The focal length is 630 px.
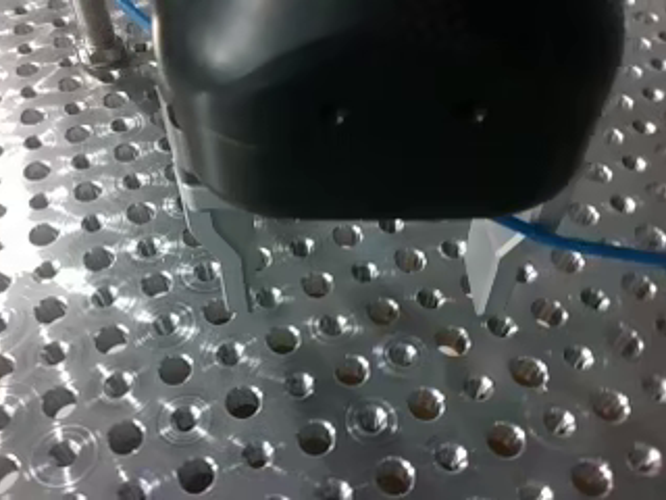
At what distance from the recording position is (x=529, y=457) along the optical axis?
0.147 metres

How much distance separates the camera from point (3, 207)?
0.633ft

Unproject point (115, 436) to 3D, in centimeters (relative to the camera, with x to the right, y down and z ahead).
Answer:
(-5.2, 4.4, 14.8)

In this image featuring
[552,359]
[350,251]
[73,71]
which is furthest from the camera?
[73,71]

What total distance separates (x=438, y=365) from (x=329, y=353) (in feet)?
0.091

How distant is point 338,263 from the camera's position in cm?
18.2

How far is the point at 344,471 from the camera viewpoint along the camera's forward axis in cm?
14.4

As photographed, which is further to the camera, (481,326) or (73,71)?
(73,71)

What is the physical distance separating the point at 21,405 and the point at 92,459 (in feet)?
0.080

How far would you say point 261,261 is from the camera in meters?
0.182

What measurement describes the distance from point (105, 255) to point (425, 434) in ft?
0.340

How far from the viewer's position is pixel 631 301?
17.6 cm

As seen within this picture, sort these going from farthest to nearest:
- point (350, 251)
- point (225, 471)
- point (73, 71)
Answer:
point (73, 71) → point (350, 251) → point (225, 471)

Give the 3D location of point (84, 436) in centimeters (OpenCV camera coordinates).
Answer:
(-5.9, 4.4, 14.7)

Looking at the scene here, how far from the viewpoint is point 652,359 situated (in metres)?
0.165

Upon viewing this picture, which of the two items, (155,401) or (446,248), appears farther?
(446,248)

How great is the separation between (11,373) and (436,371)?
0.107m

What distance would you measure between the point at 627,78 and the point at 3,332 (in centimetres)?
22.6

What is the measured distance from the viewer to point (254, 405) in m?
0.161

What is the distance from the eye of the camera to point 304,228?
0.190 m

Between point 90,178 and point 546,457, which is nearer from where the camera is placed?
point 546,457

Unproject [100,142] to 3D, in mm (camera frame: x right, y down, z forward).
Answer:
(-78, -36, 212)

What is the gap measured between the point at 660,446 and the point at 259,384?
97 mm
